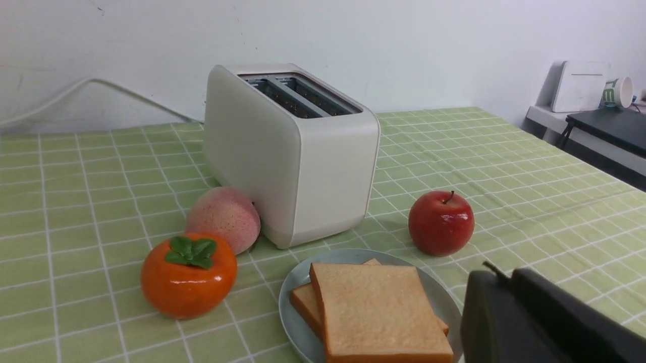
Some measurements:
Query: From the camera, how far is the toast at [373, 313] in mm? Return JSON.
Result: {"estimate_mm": 426}
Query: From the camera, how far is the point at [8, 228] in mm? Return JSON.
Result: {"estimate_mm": 487}
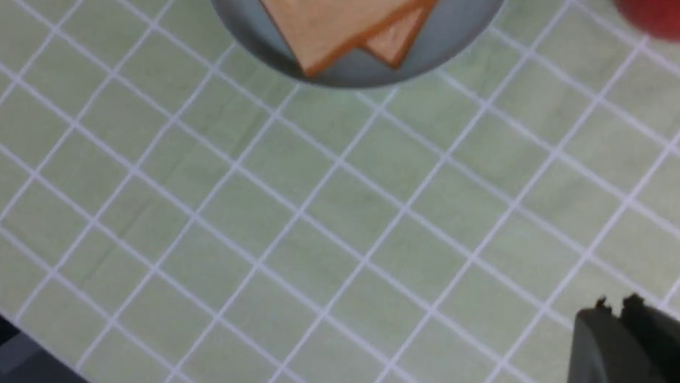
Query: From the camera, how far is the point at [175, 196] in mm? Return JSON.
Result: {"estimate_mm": 403}
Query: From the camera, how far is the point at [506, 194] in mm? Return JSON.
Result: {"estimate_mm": 377}
